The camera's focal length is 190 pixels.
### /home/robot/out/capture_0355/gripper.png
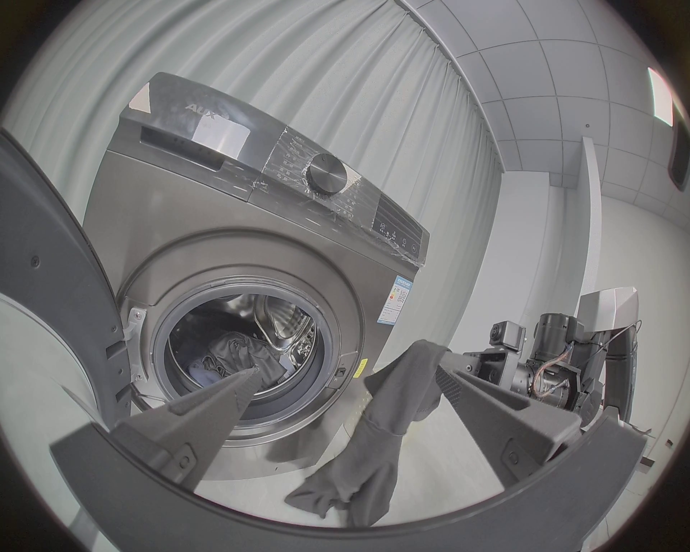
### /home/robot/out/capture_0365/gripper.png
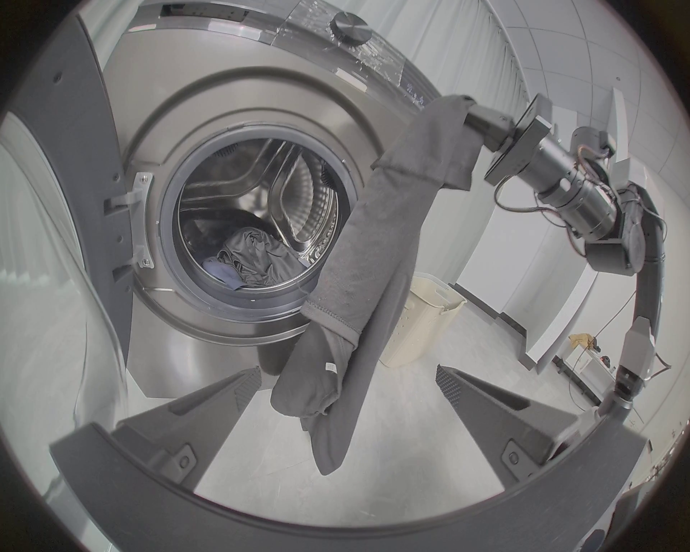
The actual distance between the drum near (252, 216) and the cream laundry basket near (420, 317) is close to 0.63 meters.
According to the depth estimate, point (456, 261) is 1.96 meters from the camera.
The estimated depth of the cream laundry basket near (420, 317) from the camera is 0.61 meters.
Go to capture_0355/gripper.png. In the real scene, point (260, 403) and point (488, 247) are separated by 2.86 meters, point to point.
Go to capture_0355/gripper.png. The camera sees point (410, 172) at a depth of 1.04 meters.
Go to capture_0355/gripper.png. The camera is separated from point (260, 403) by 0.36 meters.
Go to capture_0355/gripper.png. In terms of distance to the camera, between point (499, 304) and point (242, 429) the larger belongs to point (499, 304).
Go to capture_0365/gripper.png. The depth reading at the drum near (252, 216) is 0.49 meters.
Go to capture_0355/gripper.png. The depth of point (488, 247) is 2.14 meters.
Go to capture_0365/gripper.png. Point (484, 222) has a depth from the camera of 1.89 meters.
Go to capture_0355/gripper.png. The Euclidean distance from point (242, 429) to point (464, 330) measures 2.54 meters.
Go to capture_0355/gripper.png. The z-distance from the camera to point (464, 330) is 2.10 meters.
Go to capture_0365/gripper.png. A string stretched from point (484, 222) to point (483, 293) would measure 0.88 meters.
